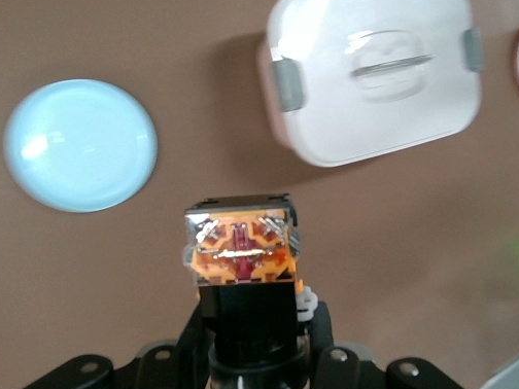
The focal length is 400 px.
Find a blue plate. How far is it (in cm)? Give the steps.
Pixel: (79, 143)
Edge pixels: (80, 79), (80, 211)
Size in the image = 211 − 79 = 132 px
Actual size ≈ 18.6 cm
Depth = focal length × actual size ÷ size in the image = 400 × 18.6 ÷ 132 = 56.4 cm
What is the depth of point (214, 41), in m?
0.626
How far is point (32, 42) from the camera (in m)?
0.542
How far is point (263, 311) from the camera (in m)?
0.127
